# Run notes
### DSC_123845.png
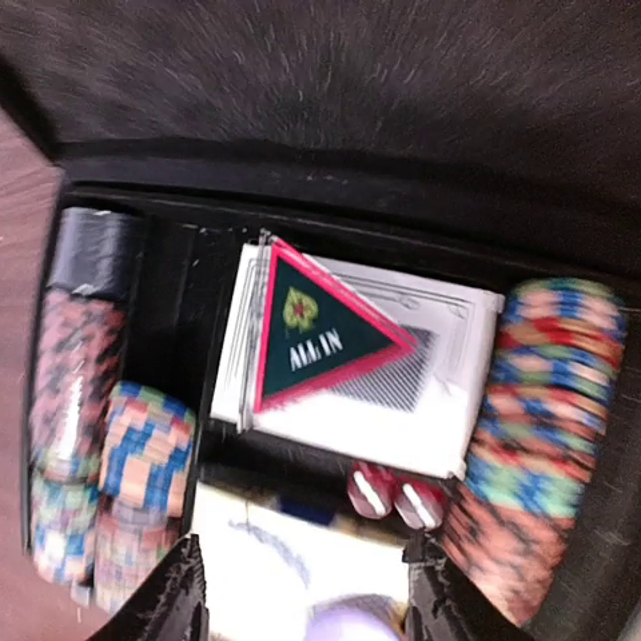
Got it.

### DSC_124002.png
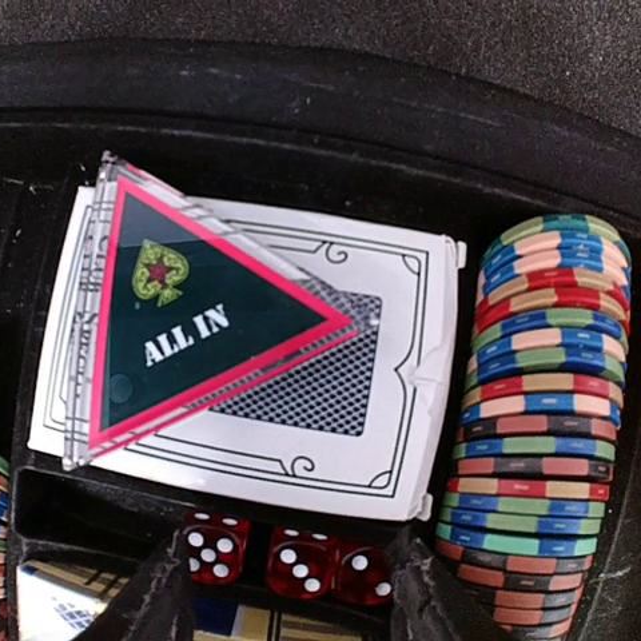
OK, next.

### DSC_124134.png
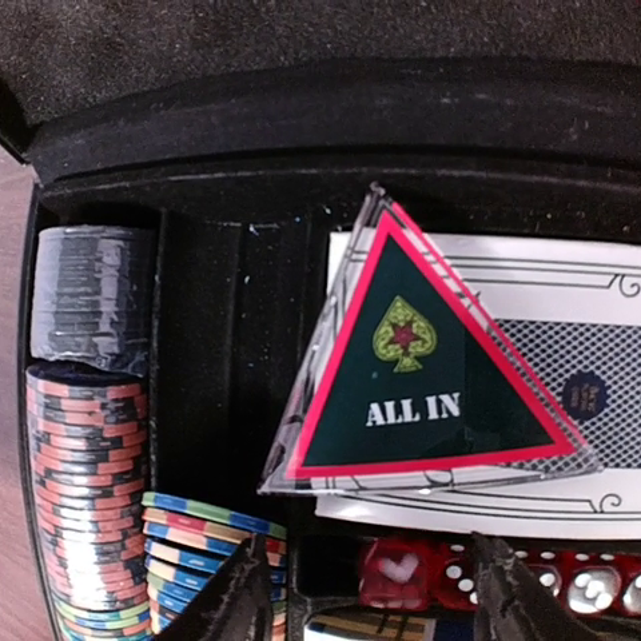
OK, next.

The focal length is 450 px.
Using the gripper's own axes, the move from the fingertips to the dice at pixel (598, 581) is 56 mm right, 7 mm down and 8 mm back.
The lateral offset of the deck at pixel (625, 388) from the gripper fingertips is 50 mm right.
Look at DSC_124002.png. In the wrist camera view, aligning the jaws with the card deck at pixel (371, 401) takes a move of 15 mm right and 37 mm up.
